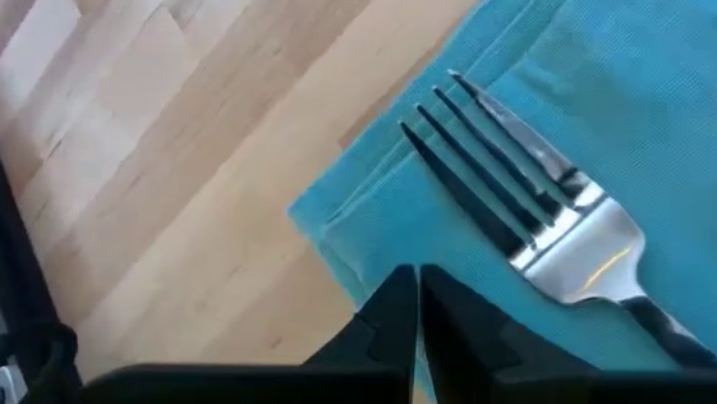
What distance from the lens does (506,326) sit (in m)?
0.068

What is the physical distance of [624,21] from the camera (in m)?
0.109

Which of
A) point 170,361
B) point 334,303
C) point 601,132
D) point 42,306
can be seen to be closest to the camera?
point 601,132

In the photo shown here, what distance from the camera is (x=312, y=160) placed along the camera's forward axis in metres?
0.149

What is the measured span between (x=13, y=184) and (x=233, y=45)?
0.162 meters

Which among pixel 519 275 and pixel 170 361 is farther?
pixel 170 361

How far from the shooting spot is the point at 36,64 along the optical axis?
9.14 inches

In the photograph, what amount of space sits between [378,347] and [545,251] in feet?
0.229

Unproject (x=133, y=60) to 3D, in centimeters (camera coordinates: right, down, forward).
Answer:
(-10.6, -6.6, 19.7)

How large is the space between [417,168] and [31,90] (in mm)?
231

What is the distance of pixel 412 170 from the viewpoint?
0.128 meters

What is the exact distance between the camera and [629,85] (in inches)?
4.22

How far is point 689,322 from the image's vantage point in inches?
3.80

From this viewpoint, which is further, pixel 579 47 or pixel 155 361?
pixel 155 361

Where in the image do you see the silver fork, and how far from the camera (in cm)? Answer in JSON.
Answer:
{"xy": [531, 212], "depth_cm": 11.3}

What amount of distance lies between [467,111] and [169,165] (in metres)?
0.128

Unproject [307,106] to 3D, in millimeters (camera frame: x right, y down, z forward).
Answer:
(-19, -35, 153)

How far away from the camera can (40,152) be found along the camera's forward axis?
223mm
